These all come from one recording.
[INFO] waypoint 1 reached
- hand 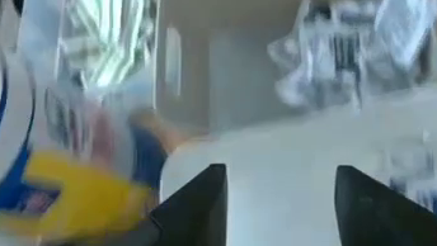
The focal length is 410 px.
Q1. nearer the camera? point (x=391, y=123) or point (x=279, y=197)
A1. I'd say point (x=391, y=123).

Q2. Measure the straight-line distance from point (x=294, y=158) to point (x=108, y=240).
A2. Straight line: 14.5 centimeters.

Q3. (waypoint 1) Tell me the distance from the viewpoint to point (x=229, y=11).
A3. Point (x=229, y=11) sits about 36.5 centimeters away.

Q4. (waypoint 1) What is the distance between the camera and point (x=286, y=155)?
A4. I'd estimate 28.1 centimeters.

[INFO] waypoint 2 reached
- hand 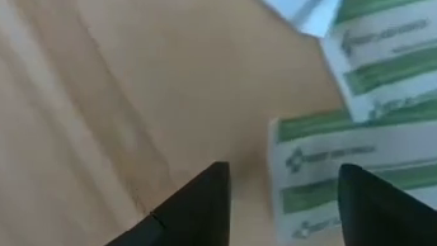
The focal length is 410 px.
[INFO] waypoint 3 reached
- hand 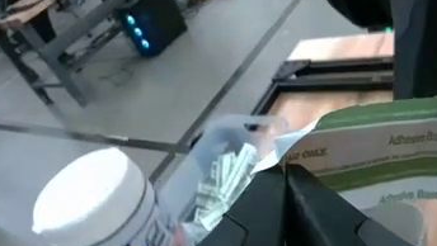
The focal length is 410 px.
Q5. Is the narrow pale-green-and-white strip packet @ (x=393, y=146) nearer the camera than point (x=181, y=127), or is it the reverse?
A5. The narrow pale-green-and-white strip packet @ (x=393, y=146) is nearer the lens.

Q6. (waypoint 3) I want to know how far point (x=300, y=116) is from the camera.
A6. I'd say 68.7 centimeters.

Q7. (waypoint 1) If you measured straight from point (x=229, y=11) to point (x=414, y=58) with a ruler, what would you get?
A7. The distance is about 16.3 centimeters.

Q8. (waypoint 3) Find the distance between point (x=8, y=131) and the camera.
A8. Maybe 371.2 centimeters.

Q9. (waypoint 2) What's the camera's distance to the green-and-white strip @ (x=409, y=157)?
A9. Its depth is about 11.4 centimeters.

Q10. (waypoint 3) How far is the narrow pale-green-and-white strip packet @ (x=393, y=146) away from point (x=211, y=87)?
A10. Roughly 266.3 centimeters in a straight line.

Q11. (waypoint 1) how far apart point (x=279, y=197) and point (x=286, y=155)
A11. Best guess: 4.4 centimeters.

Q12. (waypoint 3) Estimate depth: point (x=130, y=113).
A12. That's 299.0 centimeters.

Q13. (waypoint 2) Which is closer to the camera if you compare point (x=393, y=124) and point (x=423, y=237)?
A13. Point (x=423, y=237).

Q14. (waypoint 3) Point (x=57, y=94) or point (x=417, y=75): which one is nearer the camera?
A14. Point (x=417, y=75) sits closer.

